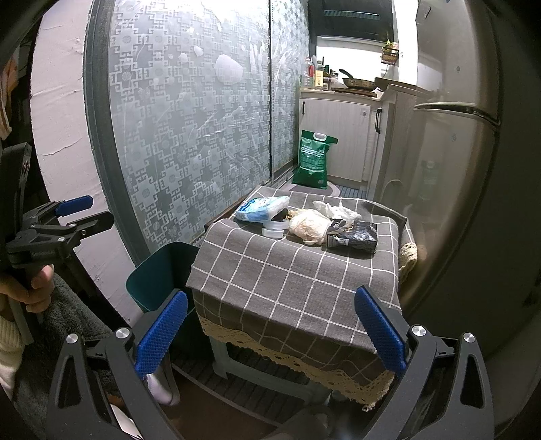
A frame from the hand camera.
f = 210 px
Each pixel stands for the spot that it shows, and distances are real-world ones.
[request] The spot at (436, 316) is how far from the spot at (332, 268)?
[reply] approx. 9.0 inches
[request] Would the spot at (301, 115) be farther from the viewpoint than the spot at (332, 268)? Return a boolean.
[reply] true
[request] Find the distance between the spot at (436, 316) and the camera.
[reply] approx. 9.5 inches
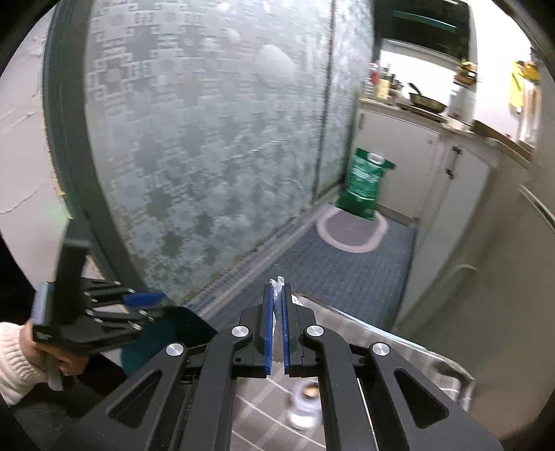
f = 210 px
[request] The spot at (186, 209) is how far from the spot at (406, 266)?
[reply] approx. 41.4 inches
[request] Would the spot at (186, 209) be farther from the viewpoint than the spot at (324, 108)? Return a boolean.
[reply] false
[request] Find the distance between the spot at (283, 170) and the camera.
[reply] approx. 30.4 inches
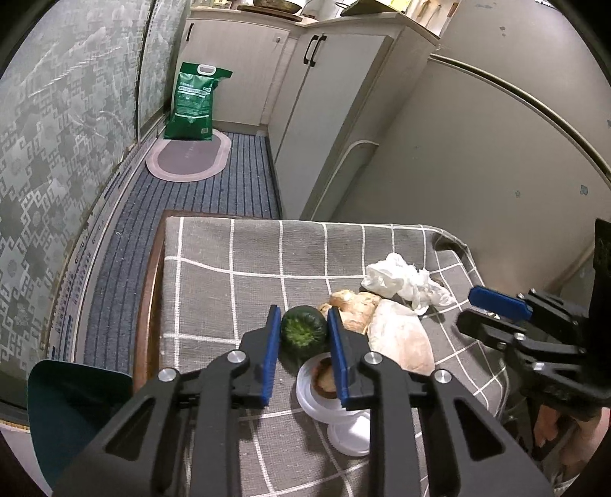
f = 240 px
[request] The spot at (160, 120) is how far from the spot at (457, 303)?
[reply] approx. 54.4 inches
[request] Would the spot at (160, 120) be farther from the viewpoint than the spot at (217, 410)? Return a boolean.
[reply] true
[request] Find the distance between the spot at (457, 303) and the camera.
[reply] approx. 7.3 inches
